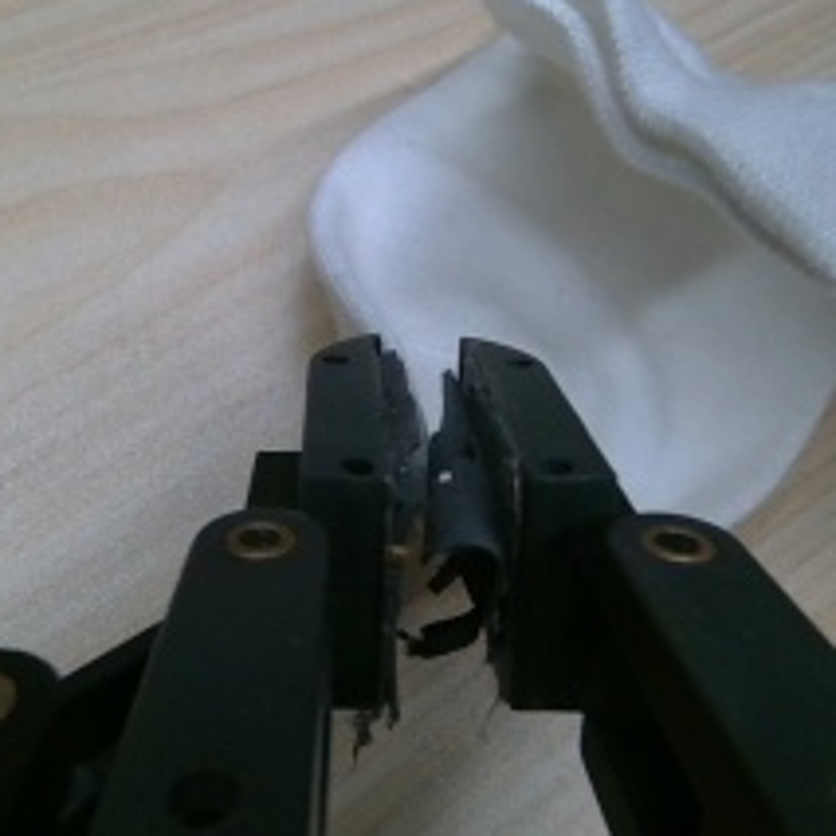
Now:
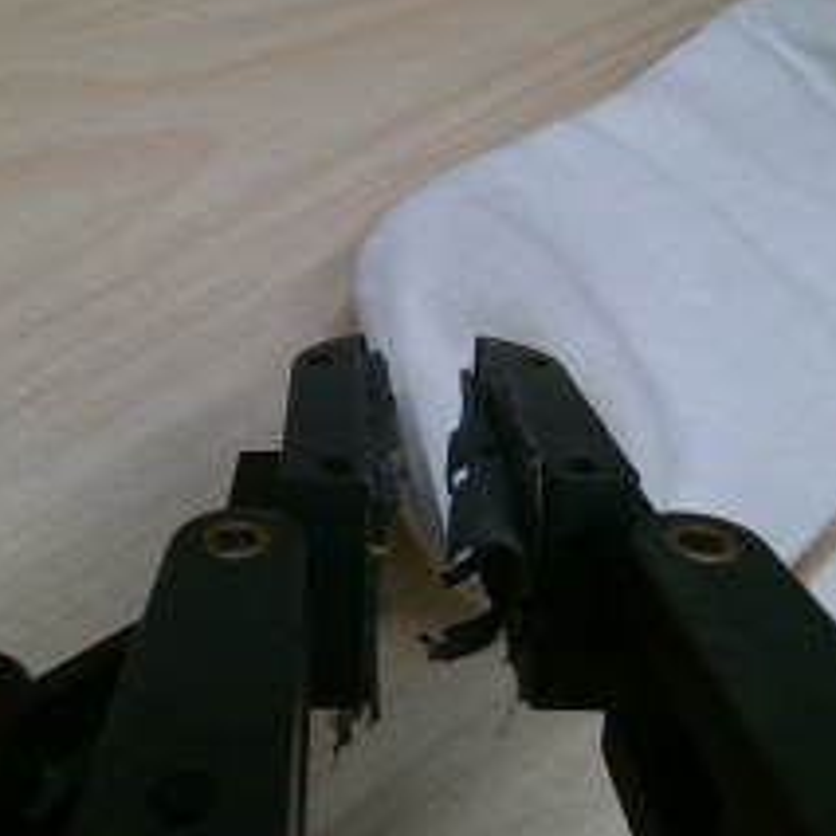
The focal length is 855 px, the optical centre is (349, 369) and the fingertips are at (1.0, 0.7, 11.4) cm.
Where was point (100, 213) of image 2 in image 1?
[96, 264]
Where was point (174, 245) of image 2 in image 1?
[174, 297]
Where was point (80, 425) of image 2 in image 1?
[69, 500]
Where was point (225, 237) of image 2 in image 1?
[229, 286]
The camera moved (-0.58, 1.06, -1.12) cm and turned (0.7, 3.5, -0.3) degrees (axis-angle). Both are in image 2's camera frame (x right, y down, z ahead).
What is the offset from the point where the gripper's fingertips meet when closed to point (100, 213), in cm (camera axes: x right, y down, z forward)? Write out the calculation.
Match in image 1: (96, 264)
Lens distortion: small
Without the rotation = (96, 264) rotated by (-0.7, -3.5, 0.3) degrees = (39, 271)
Shift in x = 39 - 100 = -61 px
Pixels from centre = 39 - 349 = -310 px
Depth = (focal length * move right - pixels from centre * move ahead) / shift = (855 * (-0.58) - (-310) * (-1.12)) / (-61) = (-495.9 - 347.2) / (-61) = -843.1 / (-61) = 13.8 cm
Right of the camera = (x - centre x) * depth / focal length = (100 - 349) * 13.8 / 855 = -4.0 cm
Down from the camera = (y - centre y) * depth / focal length = (213 - 369) * 13.8 / 855 = -2.5 cm
From the fingertips = (right, down, depth) - fingertips = (-4.0, -2.5, 13.8) - (1.0, 0.7, 11.4) = (-5.0, -3.2, 2.4) cm
Between the fingers? no
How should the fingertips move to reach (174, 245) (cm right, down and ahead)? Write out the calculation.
Match in image 1: (174, 297)
Lens distortion: small
Without the rotation = (174, 297) rotated by (-0.7, -3.5, 0.3) degrees = (119, 305)
Shift in y = 305 - 245 = 60 px
Pixels from centre = 305 - 369 = -64 px
Depth = (focal length * move down - pixels from centre * move ahead) / shift = (855 * 1.06 - (-64) * (-1.12)) / 60 = (906.3 - 71.68) / 60 = 834.62 / 60 = 13.9 cm
Right of the camera = (x - centre x) * depth / focal length = (174 - 349) * 13.9 / 855 = -2.8 cm
Down from the camera = (y - centre y) * depth / focal length = (245 - 369) * 13.9 / 855 = -2.0 cm
From the fingertips = (right, down, depth) - fingertips = (-2.8, -2.0, 13.9) - (1.0, 0.7, 11.4) = (-3.8, -2.7, 2.5) cm
Between the fingers? no
